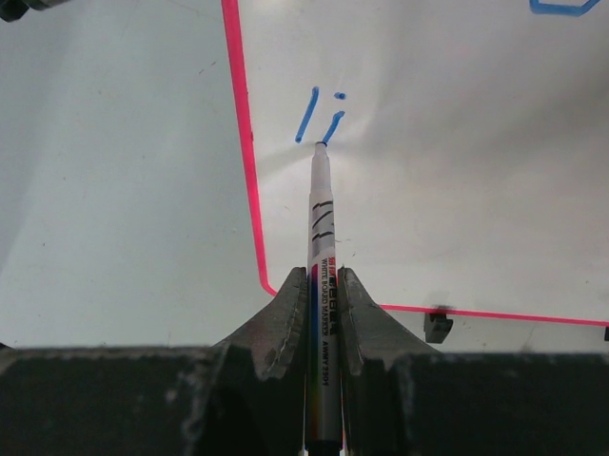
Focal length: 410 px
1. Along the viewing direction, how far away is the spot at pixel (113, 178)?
0.327 metres
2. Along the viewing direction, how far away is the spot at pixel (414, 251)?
0.246 metres
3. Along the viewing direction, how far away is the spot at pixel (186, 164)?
0.325 metres
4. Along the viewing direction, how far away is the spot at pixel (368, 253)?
0.251 metres
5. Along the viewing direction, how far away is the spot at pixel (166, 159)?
0.325 metres
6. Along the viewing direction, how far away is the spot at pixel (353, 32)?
0.144 metres
